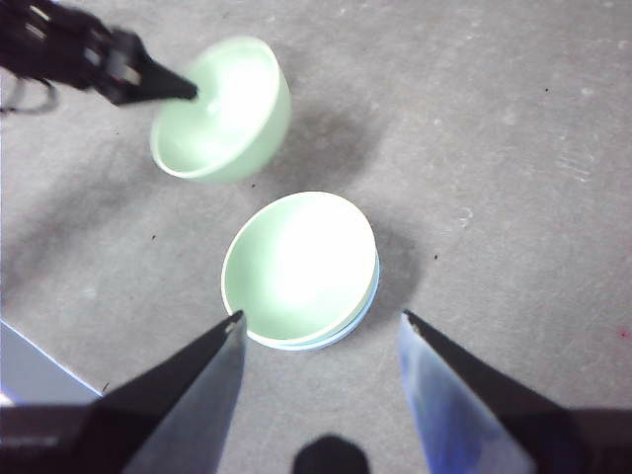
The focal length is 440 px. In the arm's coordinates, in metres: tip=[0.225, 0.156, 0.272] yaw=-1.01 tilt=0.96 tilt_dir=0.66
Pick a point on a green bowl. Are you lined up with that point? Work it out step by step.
Green bowl: at (218, 137)
Spot straight below the gripper: (367, 450)
Gap right in the image ≈ -0.140 m
Gap up in the image ≈ 0.297 m
Image right, in the arm's axes = (cos(yaw), sin(yaw)) = (cos(-1.01), sin(-1.01)) = (0.532, -0.847)
Image up, in the arm's axes = (-sin(yaw), cos(yaw)) = (0.847, 0.532)
Move = gap right × image right + gap up × image up = -0.140 × (0.532, -0.847) + 0.297 × (0.847, 0.532) = (0.177, 0.277) m
New position = tip + move = (0.225, 0.156) + (0.177, 0.277) = (0.402, 0.433) m
Length of the move = √(0.177² + 0.277²) = 0.329 m
Lined up (within 0.02 m)? 0.329 ≥ 0.02, so no
